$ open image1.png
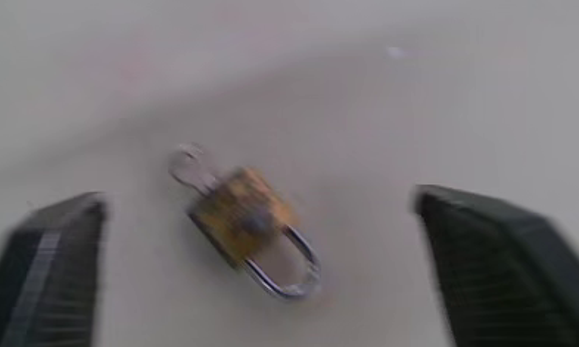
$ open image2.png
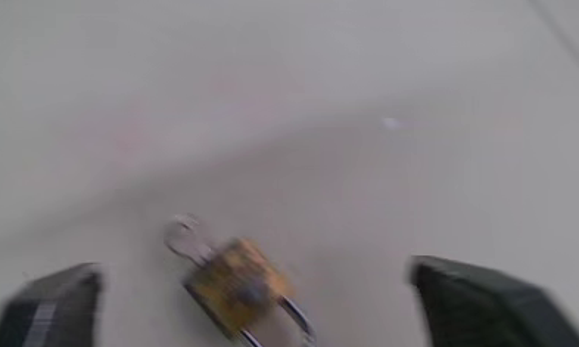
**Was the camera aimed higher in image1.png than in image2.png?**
No

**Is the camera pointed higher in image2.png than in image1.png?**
Yes

